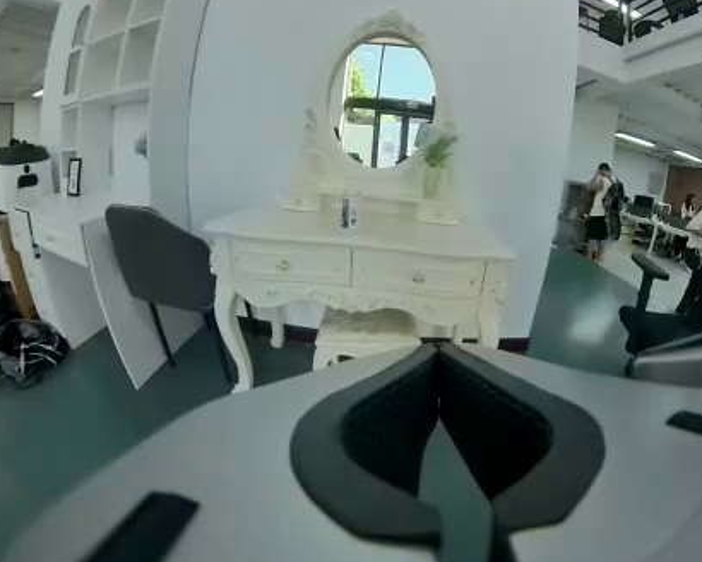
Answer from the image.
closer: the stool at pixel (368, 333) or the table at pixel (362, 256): The table
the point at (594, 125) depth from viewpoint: 101.1 inches
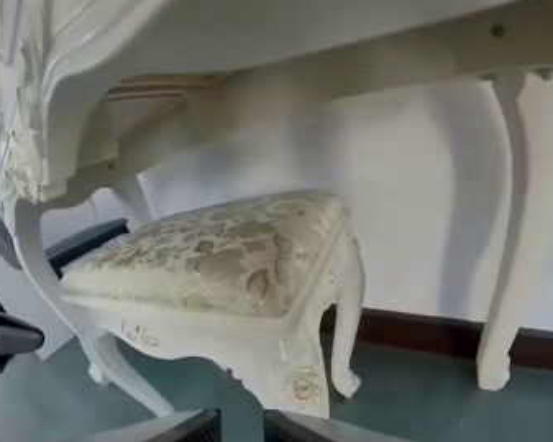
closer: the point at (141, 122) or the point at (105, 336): The point at (105, 336)
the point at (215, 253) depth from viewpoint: 7.0 inches
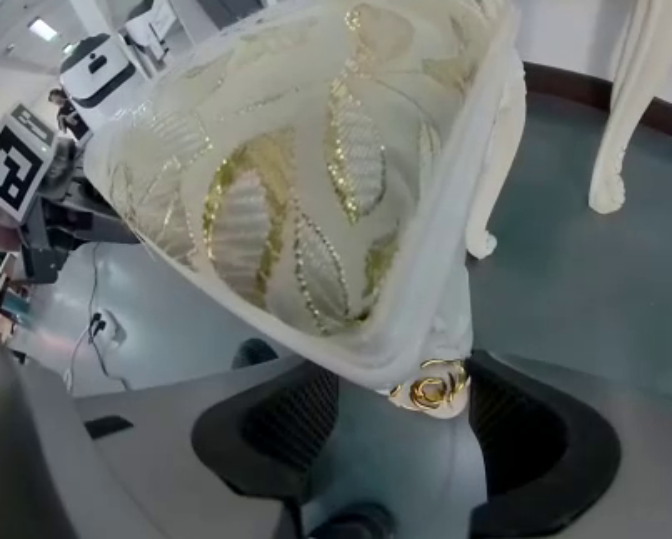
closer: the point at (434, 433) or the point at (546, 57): The point at (434, 433)
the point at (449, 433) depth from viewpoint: 12.9 inches
